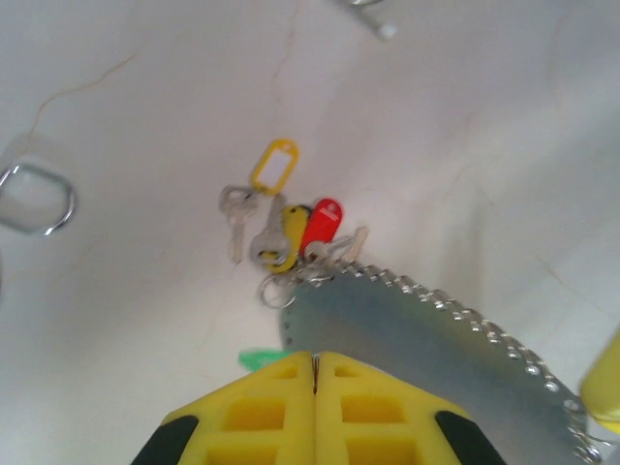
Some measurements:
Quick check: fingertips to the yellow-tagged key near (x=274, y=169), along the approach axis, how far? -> I'd say 19.6 cm.
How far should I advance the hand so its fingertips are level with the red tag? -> Close to 17.2 cm.
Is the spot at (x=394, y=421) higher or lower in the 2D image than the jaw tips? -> In the 2D image, the spot at (x=394, y=421) appears lower than the jaw tips.
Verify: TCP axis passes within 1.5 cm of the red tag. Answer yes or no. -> no
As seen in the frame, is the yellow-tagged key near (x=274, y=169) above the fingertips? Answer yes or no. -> Yes.
